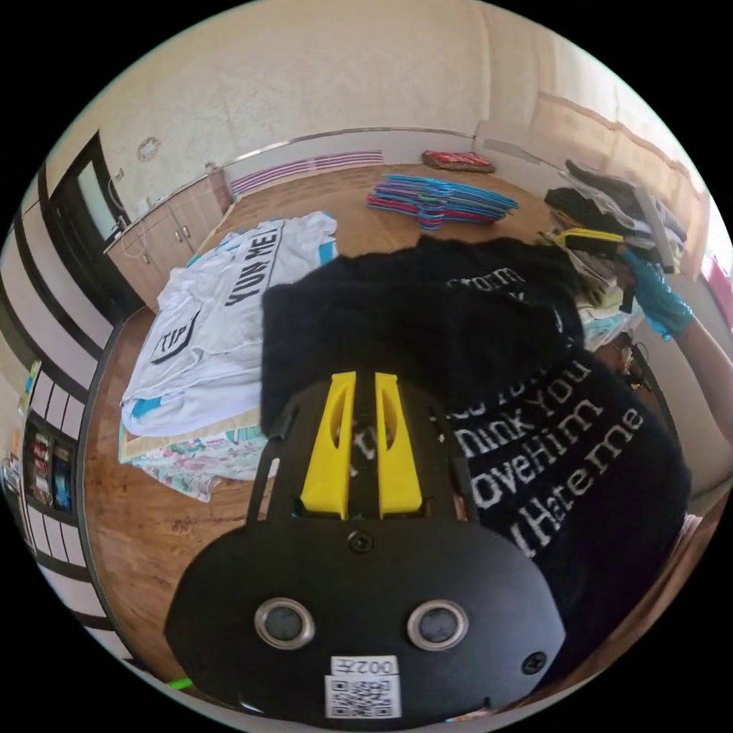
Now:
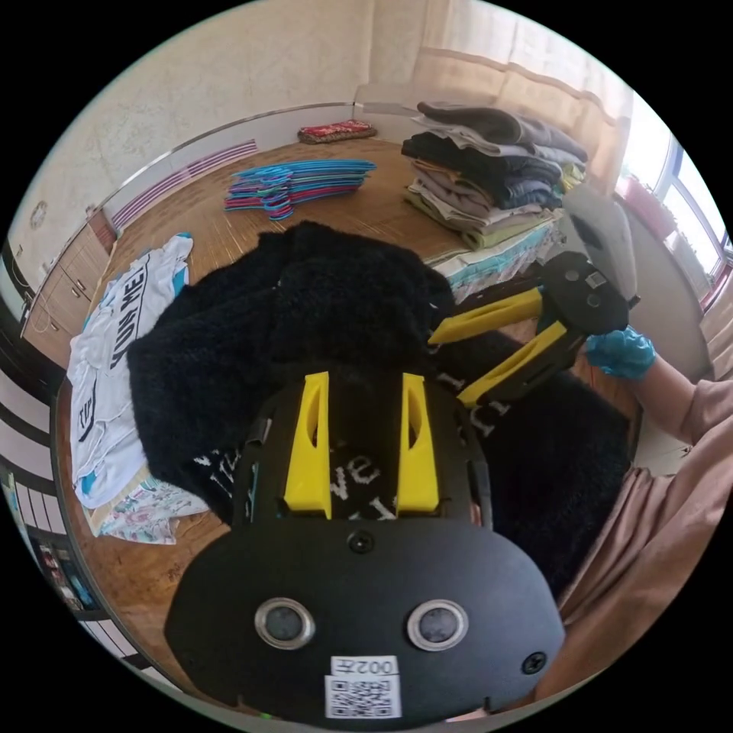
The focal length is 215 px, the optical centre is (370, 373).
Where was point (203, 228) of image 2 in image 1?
[344, 215]
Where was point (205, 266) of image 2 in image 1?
[356, 246]
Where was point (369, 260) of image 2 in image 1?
[535, 290]
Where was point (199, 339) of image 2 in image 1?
[372, 304]
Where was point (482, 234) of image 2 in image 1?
[605, 294]
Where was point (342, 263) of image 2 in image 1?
[514, 285]
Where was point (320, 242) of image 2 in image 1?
[487, 260]
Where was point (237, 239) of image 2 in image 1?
[389, 233]
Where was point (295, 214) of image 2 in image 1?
[443, 229]
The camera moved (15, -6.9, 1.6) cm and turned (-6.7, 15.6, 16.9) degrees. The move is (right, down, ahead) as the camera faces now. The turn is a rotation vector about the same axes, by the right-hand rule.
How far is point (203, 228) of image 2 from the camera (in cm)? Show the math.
In image 1: (344, 215)
Lens distortion: too large to triangulate
Depth ≈ 50.3 cm
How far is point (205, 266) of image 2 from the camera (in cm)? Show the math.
In image 1: (356, 246)
Lens distortion: too large to triangulate
Depth ≈ 40.4 cm
